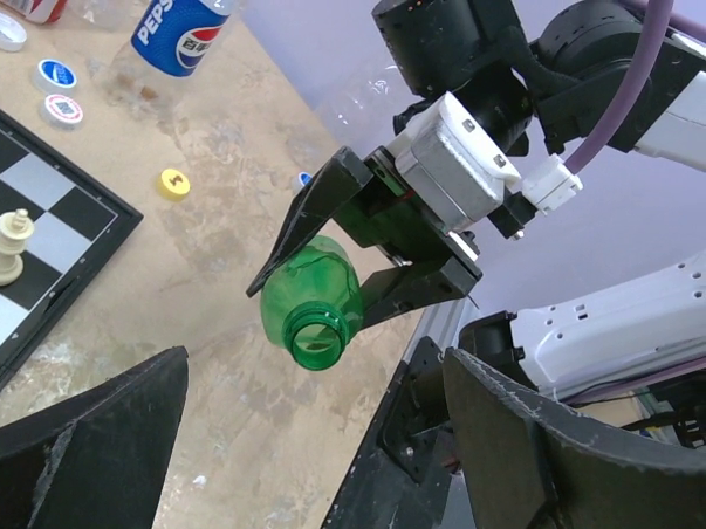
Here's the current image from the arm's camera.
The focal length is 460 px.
Which sideways direction should the gripper take to line up with the yellow cap at column 173, row 186?
A: left
B: right
A
Left or right: which lateral move takes the gripper toward the chessboard at column 9, row 172?
A: left
B: right
A
Hey, quick one: is the green bottle or the white cap at column 62, row 111 farther from the gripper's fingertips?
A: the white cap
B: the green bottle
A
If someone slid the chessboard at column 9, row 172 over to the green bottle, would it travel up or down in the frame?
A: down
B: up
A
vertically in the picture, does the green bottle go down or up to reach the yellow cap at column 173, row 186?
A: up
B: down
A
